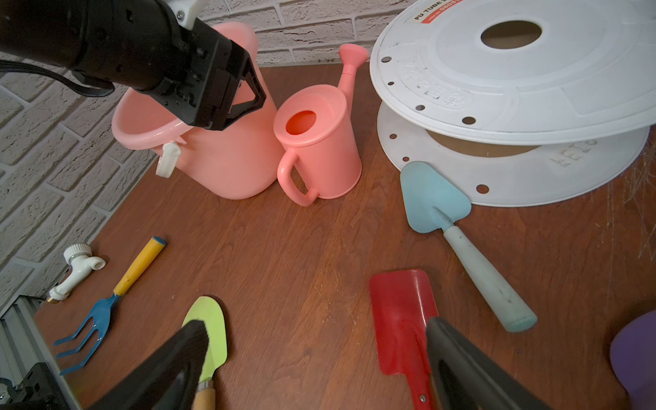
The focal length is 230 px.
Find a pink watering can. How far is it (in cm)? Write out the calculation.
Position in the image: (313, 128)
Opposite edges: (273, 121), (351, 126)
Span in pixels = √((351 - 273)² + (126 - 121)²) = 78 px
Physical span ≈ 9.7 cm
Depth = focal length × physical span / span in pixels = 230 × 9.7 / 78 = 28.6 cm
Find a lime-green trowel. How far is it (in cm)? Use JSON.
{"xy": [206, 311], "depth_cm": 32.6}
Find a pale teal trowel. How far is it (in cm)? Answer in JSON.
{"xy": [436, 202], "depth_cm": 28.4}
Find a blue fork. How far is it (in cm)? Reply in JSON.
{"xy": [99, 315], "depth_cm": 38.7}
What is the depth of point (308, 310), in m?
0.285
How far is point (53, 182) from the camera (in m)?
0.501
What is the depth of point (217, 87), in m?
0.200
